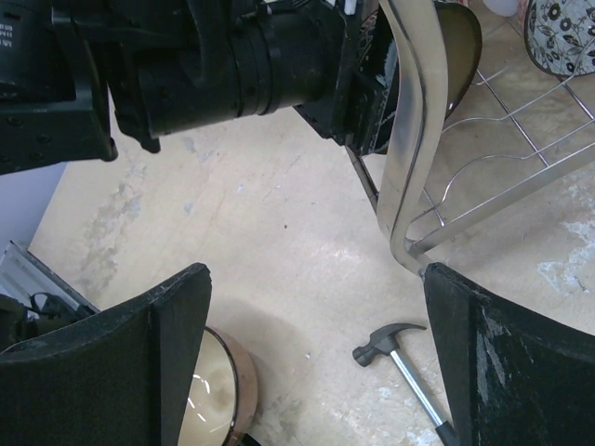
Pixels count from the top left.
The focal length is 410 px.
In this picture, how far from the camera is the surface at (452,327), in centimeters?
From the lens, the surface at (452,327) is about 12 cm away.
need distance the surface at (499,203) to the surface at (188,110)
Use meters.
The real-world distance between the surface at (499,203) and the surface at (188,110) is approximately 0.25 m.
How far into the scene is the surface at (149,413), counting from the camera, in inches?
The camera is separated from the surface at (149,413) by 4 in.
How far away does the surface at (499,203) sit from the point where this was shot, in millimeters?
Seen from the camera, the surface at (499,203) lies at a depth of 320 mm.
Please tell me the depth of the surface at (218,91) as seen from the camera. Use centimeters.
Looking through the camera, the surface at (218,91) is about 21 cm away.
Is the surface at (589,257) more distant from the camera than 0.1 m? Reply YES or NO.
YES.
